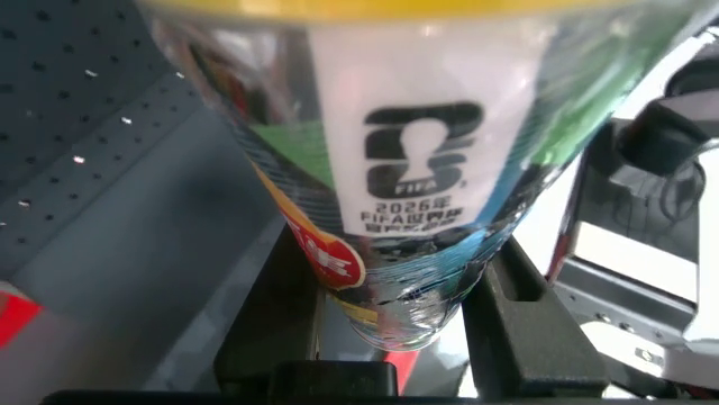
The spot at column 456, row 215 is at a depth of 50 millimeters.
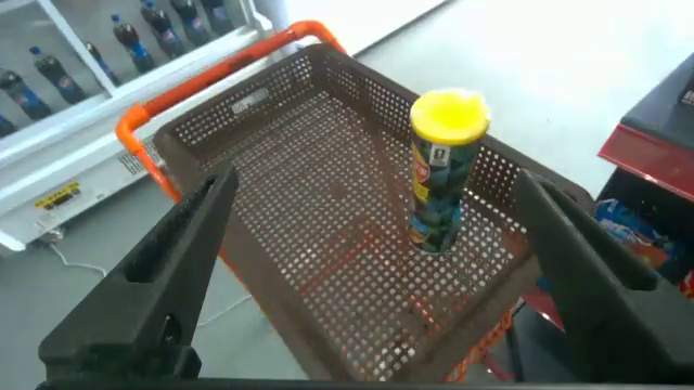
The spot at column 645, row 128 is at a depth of 380 millimeters.
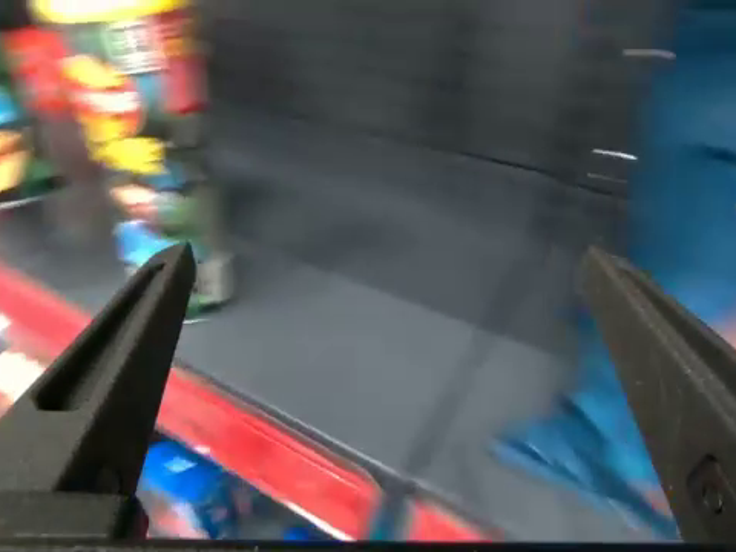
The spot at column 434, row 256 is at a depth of 425 millimeters.
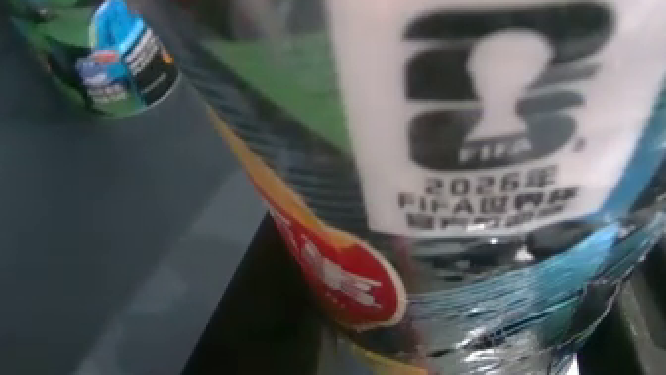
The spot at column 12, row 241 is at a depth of 310 millimeters.
